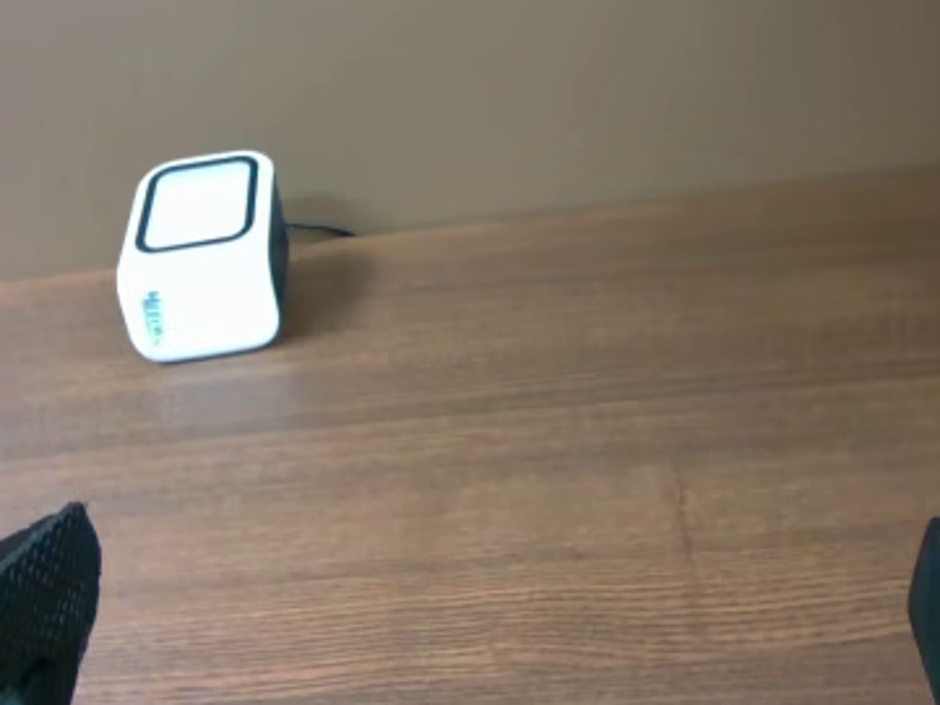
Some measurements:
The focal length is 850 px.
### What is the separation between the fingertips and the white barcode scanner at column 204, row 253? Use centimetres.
43.0

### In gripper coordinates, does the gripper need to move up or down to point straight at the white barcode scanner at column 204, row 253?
down

